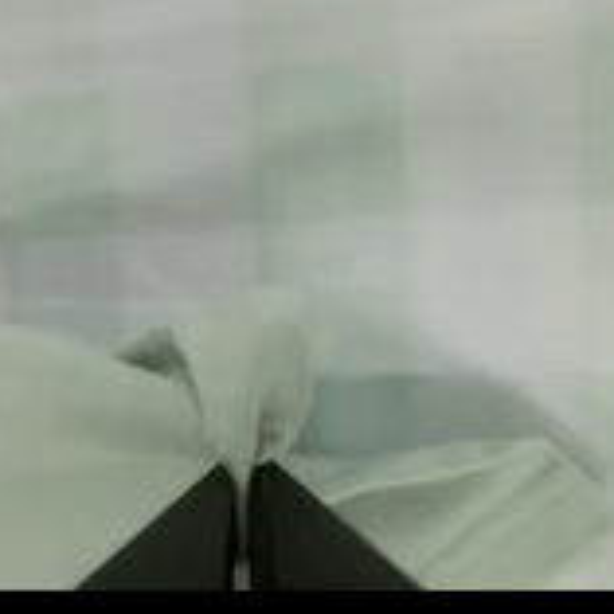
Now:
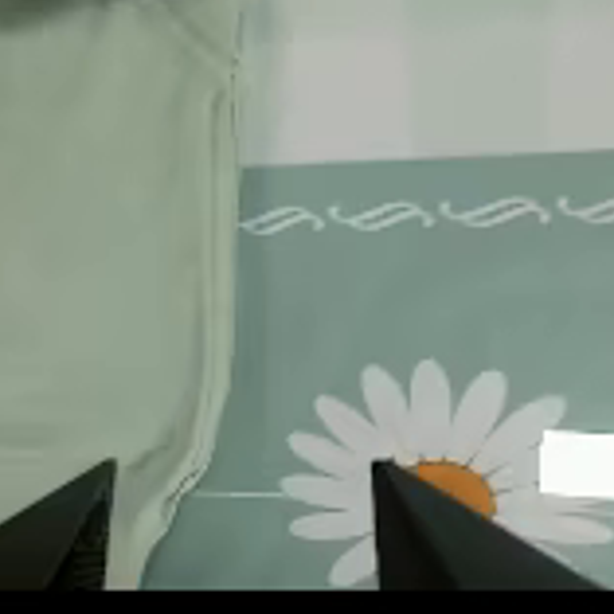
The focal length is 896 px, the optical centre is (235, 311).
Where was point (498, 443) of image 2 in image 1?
out of view
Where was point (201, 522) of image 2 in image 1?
out of view
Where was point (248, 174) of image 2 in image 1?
out of view
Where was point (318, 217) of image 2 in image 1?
out of view
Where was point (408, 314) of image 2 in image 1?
out of view
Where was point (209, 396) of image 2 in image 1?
out of view
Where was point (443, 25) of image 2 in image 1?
out of view
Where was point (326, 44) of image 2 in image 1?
out of view
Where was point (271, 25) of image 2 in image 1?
out of view
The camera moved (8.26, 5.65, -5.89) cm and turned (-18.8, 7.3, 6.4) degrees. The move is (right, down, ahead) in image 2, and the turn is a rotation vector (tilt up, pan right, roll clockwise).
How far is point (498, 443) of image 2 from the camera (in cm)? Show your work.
Match in image 1: out of view, so can't triangulate
Depth by eye ≈ 32.0 cm
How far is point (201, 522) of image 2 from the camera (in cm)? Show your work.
Match in image 1: out of view, so can't triangulate
Depth by eye ≈ 37.0 cm
